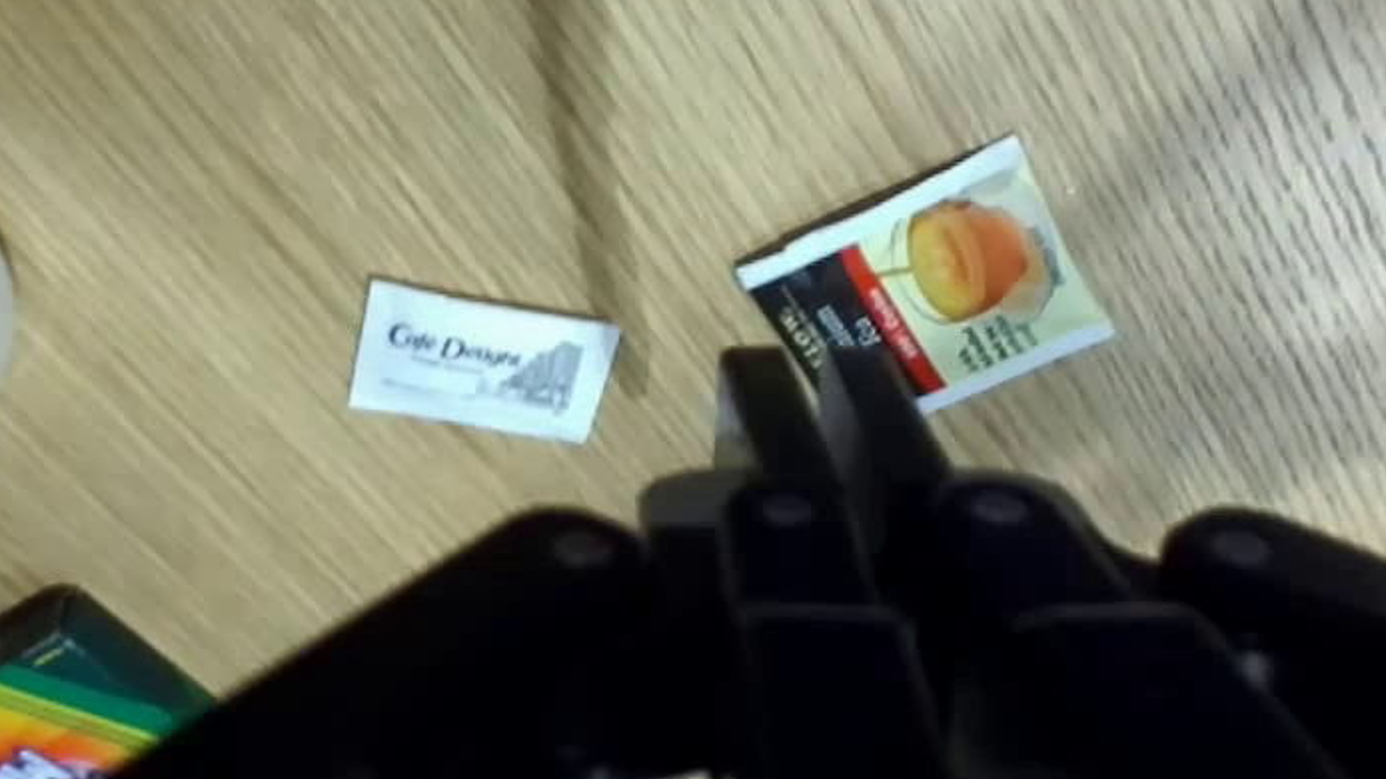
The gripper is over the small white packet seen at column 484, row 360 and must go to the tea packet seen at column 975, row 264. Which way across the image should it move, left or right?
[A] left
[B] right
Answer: B
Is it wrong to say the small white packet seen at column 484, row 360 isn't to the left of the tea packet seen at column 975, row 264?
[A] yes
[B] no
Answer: A
